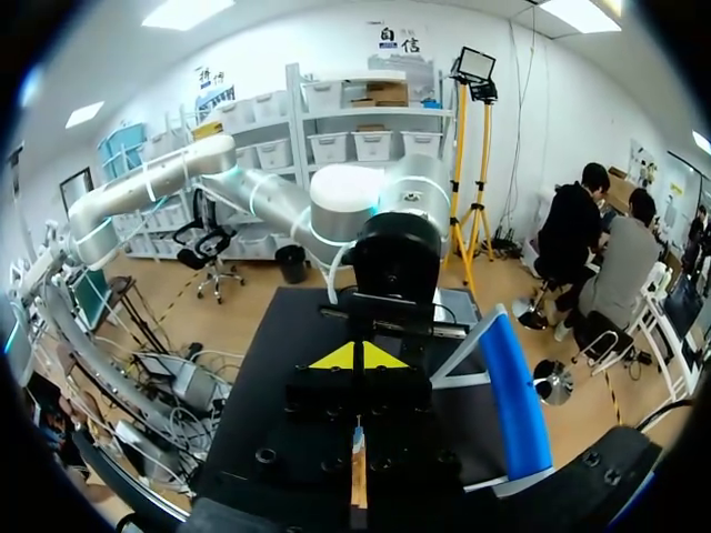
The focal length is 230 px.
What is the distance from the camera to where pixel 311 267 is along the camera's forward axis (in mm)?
2221

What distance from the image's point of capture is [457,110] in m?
1.30

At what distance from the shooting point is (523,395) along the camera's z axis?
208 mm

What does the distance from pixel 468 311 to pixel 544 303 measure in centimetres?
158.3

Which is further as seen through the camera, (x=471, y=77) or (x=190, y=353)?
(x=190, y=353)

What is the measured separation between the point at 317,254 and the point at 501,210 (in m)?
2.47

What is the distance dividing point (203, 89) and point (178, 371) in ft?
9.04

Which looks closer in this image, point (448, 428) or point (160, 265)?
point (448, 428)

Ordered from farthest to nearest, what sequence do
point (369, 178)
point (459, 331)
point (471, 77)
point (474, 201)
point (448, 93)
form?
point (474, 201) → point (448, 93) → point (471, 77) → point (369, 178) → point (459, 331)

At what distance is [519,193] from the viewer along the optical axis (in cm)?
205.4

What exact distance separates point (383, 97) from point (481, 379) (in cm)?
189.6

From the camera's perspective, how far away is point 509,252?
2218 mm

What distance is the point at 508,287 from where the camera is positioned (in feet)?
5.98

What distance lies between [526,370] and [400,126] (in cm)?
206.3

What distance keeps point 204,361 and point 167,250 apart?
6.563 feet

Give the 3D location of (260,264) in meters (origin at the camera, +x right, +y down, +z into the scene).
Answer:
(-1.039, 0.047, 2.297)

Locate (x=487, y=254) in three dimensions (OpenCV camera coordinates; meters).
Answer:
(1.347, -0.058, 2.236)

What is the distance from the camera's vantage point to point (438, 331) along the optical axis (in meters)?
0.18

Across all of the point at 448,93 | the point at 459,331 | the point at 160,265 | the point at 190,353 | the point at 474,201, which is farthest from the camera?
the point at 160,265

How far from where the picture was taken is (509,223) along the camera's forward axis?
2258 mm

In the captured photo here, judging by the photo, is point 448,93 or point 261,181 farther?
point 448,93

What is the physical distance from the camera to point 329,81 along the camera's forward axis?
129.5 cm

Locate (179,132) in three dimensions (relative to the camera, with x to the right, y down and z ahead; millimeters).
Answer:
(-1877, -1326, 1614)
